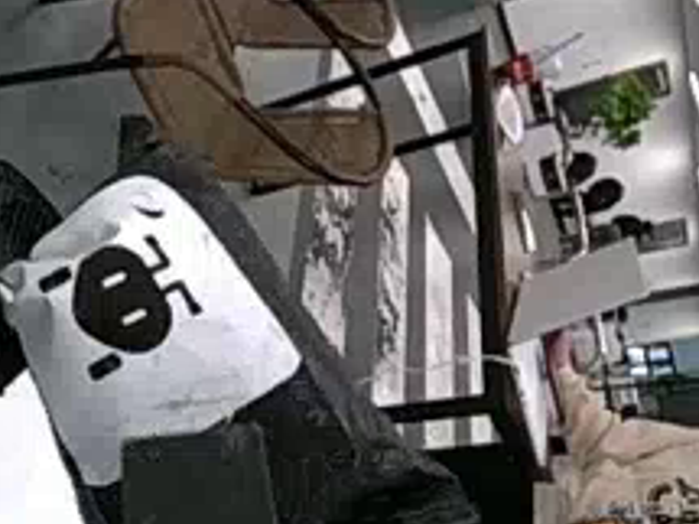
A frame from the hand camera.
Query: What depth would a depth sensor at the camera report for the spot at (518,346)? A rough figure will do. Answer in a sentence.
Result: I'd say 133 centimetres.
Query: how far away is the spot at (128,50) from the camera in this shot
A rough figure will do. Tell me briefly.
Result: Around 127 centimetres.
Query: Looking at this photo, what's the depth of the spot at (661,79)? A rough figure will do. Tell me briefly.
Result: 972 centimetres, roughly.
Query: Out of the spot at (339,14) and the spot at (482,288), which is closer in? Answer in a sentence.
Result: The spot at (482,288) sits closer.
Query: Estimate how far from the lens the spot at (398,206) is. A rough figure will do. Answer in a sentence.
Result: Its depth is about 429 centimetres.
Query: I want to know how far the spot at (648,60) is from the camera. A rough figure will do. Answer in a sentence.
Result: Its depth is about 987 centimetres.
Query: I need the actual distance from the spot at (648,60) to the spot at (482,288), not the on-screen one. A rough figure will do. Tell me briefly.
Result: 964 centimetres or so.
